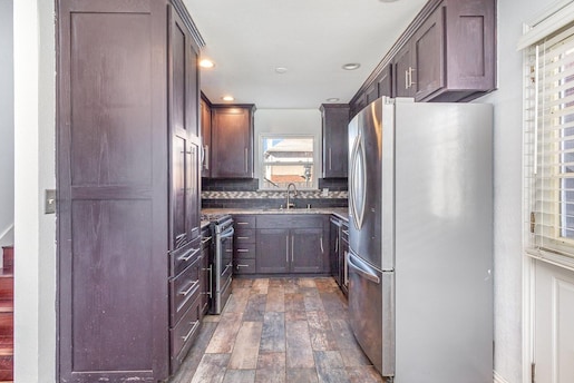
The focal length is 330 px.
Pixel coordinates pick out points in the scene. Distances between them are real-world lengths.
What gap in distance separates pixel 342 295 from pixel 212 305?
143 cm

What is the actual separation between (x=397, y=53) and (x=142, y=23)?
1932 mm

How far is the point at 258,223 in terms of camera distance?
4304 mm

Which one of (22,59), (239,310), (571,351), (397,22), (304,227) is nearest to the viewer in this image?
(571,351)

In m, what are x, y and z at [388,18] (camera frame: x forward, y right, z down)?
(2.32, 0.71, -1.21)

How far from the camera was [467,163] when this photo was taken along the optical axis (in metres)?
1.99

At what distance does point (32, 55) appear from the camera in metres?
1.80

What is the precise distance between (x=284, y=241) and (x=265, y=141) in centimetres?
159

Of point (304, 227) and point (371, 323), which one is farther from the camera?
point (304, 227)

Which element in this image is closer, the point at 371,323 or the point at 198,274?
the point at 371,323

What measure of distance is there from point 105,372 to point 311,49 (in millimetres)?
2737

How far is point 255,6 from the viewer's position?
2153 mm

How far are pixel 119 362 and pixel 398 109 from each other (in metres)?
2.20

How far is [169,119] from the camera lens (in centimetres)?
197

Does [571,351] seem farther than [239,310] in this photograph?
No

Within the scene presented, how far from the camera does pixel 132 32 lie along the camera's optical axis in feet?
6.34

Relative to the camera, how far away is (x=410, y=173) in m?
1.98

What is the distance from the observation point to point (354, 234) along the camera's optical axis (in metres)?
2.52

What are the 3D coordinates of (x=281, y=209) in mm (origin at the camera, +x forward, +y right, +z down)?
(4554, -73, 253)

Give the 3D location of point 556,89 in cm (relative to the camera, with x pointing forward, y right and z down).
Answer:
(157, 128, -48)

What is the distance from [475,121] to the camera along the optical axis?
1.98 m

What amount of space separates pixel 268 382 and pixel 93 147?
1.75 m

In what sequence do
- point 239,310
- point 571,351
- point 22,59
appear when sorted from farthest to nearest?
point 239,310 > point 22,59 > point 571,351
